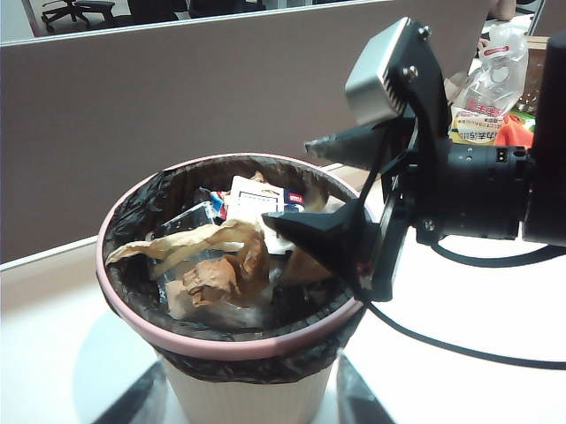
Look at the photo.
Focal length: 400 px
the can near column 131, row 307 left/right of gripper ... left
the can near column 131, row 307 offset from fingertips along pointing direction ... 15.8 centimetres
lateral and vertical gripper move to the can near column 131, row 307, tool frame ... left by 10.8 centimetres, down by 12.4 centimetres
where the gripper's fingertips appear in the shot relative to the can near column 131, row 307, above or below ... below
